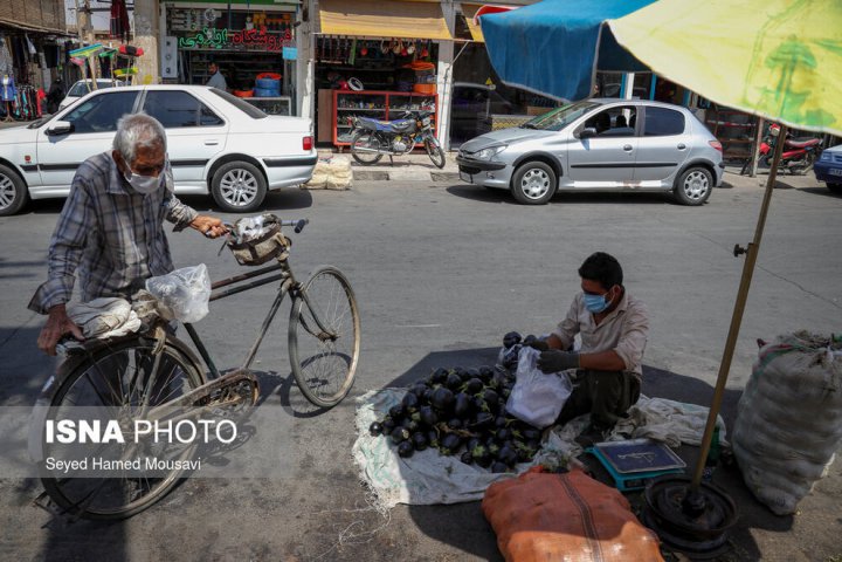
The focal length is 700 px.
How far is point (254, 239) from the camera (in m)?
3.668
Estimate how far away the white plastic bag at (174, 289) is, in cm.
321.7
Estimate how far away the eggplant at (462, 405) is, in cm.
388.5
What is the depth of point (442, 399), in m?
3.891
